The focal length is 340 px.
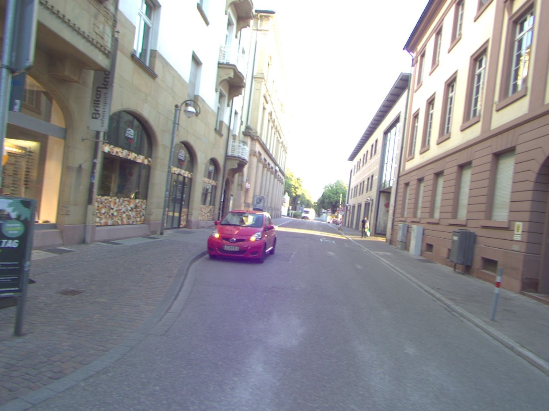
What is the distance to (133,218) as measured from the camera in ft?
36.9

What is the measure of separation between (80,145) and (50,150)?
2.08ft

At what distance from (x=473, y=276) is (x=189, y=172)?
1213 cm

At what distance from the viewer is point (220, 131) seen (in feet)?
63.2

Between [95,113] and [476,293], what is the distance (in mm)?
10274

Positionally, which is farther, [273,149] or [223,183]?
[273,149]

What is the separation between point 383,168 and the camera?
103 feet

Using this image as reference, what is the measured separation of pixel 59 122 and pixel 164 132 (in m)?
4.42

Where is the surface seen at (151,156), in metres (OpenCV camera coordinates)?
(-4.25, -1.65, 11.97)

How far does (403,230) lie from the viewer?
64.3ft

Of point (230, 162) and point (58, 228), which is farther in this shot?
point (230, 162)

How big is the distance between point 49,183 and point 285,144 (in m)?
46.1

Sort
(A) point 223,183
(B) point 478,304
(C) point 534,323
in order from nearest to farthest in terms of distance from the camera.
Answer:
(C) point 534,323
(B) point 478,304
(A) point 223,183

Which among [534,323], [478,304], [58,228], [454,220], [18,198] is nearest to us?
[18,198]

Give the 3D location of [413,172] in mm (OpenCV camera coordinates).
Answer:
(8311, -1883, 20034)

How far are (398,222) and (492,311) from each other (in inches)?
658

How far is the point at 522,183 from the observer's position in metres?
9.24

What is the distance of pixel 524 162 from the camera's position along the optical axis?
923 centimetres

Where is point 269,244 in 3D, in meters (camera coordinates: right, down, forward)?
(-0.16, 1.15, 10.46)

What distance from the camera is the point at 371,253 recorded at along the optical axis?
16.9 metres

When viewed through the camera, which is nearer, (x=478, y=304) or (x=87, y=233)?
(x=478, y=304)

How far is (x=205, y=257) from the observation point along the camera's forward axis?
9883mm

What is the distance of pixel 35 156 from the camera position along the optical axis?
847 centimetres
